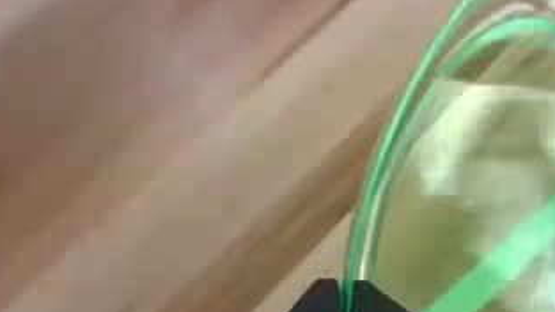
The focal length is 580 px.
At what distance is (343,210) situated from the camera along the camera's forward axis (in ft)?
0.537

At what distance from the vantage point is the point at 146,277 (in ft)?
0.456

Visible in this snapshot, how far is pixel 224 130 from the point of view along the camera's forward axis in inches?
5.85

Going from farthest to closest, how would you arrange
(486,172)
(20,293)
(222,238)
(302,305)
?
1. (486,172)
2. (222,238)
3. (20,293)
4. (302,305)

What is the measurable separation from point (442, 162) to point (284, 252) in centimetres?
5.8

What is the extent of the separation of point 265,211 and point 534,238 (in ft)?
0.333

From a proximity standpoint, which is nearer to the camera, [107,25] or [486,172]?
[107,25]

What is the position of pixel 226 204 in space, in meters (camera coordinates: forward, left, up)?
(0.148, 0.013, -0.013)

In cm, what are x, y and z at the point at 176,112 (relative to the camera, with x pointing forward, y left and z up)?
(14.3, 2.5, 1.0)

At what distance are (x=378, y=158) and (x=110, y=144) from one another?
7.6 cm

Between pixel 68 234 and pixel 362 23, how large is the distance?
0.098m

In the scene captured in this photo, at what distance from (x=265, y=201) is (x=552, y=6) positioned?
0.421 ft

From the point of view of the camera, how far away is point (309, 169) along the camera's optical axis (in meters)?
0.159

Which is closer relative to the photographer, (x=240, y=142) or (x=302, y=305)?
(x=302, y=305)

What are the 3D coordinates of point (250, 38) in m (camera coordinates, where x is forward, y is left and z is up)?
(0.152, 0.007, 0.030)

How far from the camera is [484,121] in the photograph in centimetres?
18.4

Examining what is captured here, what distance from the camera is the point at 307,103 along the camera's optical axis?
159 mm

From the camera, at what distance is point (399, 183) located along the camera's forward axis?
0.170 meters

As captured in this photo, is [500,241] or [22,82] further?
[500,241]

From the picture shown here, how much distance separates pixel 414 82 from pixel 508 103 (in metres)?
0.037

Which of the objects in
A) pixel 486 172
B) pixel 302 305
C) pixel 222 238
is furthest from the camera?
pixel 486 172

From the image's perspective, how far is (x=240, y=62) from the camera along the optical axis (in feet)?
0.495

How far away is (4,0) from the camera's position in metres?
0.127
